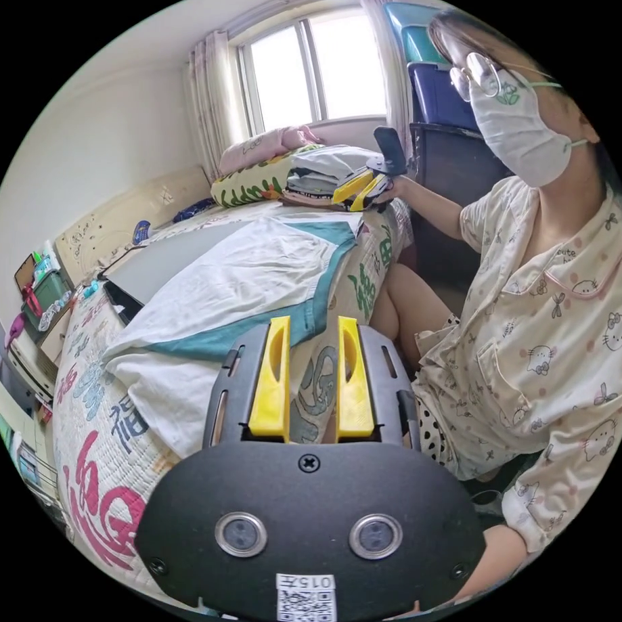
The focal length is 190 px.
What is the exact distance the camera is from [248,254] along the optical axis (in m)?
0.73

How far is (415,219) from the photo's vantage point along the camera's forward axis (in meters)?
1.74

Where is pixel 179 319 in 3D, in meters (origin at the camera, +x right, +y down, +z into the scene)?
(-0.411, 0.025, 0.520)

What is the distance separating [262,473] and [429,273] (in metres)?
2.56

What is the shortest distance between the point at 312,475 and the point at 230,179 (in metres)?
3.35

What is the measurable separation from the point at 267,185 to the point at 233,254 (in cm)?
193.4

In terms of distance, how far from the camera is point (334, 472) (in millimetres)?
93

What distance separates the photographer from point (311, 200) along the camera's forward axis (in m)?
1.41

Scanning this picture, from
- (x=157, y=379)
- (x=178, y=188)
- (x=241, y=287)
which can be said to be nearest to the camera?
(x=157, y=379)

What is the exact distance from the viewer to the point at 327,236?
2.473 ft

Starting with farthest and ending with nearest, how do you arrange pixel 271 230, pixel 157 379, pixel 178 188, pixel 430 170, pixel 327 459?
pixel 178 188 > pixel 430 170 > pixel 271 230 > pixel 157 379 > pixel 327 459

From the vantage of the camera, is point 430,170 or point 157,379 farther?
point 430,170

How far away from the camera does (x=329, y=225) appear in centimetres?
84.5

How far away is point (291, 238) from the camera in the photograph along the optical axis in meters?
0.78

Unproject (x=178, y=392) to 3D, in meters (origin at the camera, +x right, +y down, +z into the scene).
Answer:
(-0.294, 0.179, 0.341)

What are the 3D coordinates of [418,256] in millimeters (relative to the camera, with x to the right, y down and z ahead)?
(1272, -652, 2006)

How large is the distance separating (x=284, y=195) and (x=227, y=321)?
1558 mm

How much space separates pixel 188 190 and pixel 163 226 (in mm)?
1121

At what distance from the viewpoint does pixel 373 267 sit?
3.080 feet

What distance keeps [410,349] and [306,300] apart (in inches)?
40.12

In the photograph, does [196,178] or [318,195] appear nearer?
[318,195]

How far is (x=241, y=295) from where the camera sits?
0.54 meters

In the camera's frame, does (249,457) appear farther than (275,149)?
No
